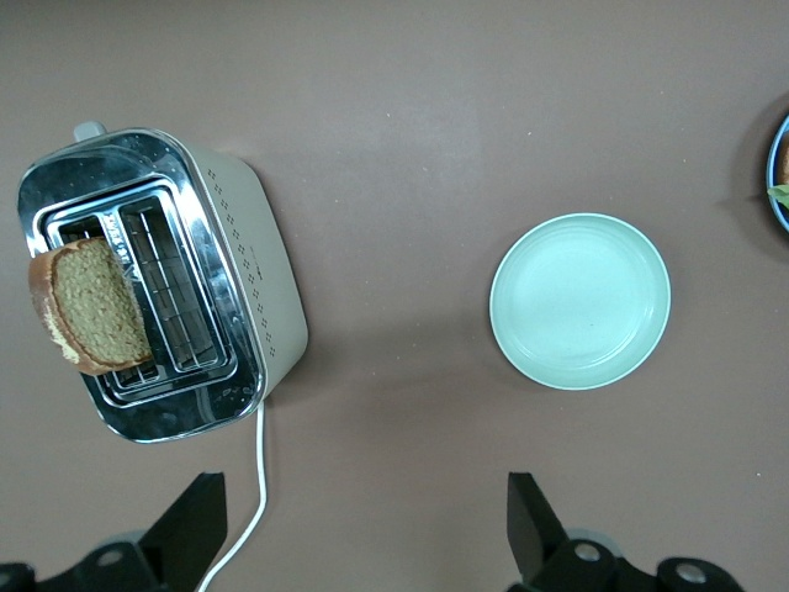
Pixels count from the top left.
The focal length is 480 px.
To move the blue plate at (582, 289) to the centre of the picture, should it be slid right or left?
left

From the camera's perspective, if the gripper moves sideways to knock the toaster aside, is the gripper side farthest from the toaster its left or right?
right

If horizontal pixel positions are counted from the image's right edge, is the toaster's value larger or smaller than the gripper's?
larger

